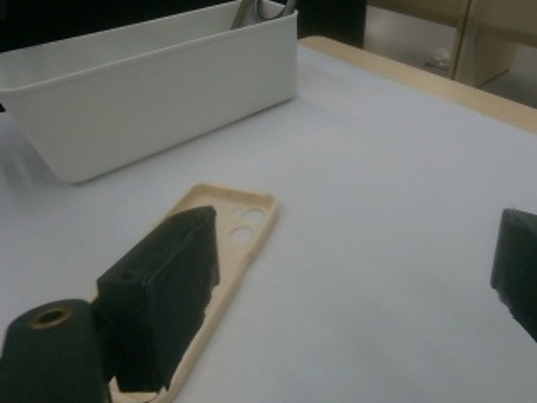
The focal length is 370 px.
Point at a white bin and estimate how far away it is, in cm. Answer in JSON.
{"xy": [108, 94], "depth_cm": 29.7}
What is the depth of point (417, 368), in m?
0.198
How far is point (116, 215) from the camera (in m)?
0.294
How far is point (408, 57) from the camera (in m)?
2.241
